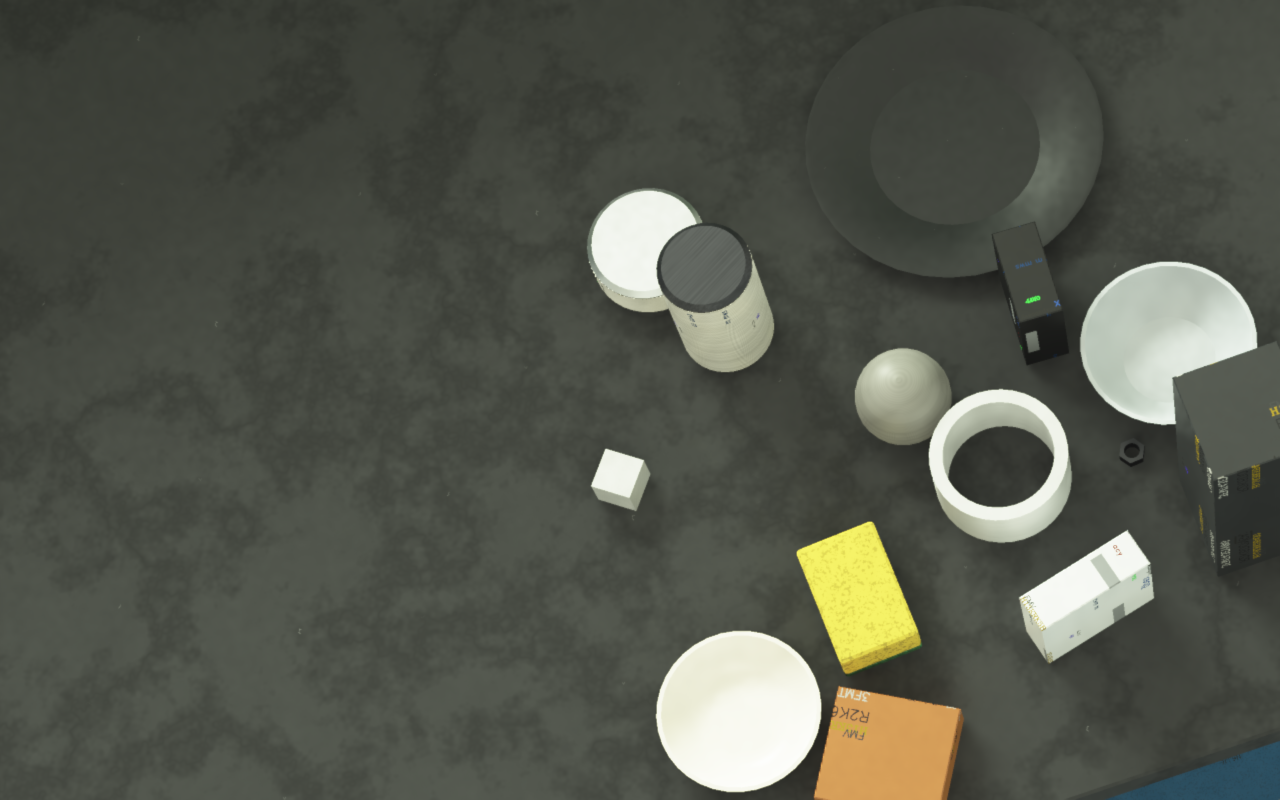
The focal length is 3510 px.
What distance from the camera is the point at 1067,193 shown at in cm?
247.4

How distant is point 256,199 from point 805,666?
56.0cm

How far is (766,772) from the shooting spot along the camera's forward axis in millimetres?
2364

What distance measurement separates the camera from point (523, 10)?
102.87 inches

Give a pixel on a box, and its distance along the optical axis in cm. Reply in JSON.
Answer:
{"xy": [1087, 597], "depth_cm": 230.2}

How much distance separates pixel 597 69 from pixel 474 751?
52.0cm

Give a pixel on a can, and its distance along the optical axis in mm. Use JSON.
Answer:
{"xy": [715, 297], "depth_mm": 2373}

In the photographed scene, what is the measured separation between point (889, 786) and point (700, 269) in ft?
1.215

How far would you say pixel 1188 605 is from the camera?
2.369 metres

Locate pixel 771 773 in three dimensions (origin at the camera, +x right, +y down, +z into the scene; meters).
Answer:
(0.088, 0.251, 2.360)

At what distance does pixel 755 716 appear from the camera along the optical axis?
7.835 feet

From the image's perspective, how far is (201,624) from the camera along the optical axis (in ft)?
8.147

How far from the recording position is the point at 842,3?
2.571 metres

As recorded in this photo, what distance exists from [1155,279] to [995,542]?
0.214m

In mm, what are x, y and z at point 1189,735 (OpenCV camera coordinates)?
(366, 223, 2338)

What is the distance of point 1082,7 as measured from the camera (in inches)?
99.91
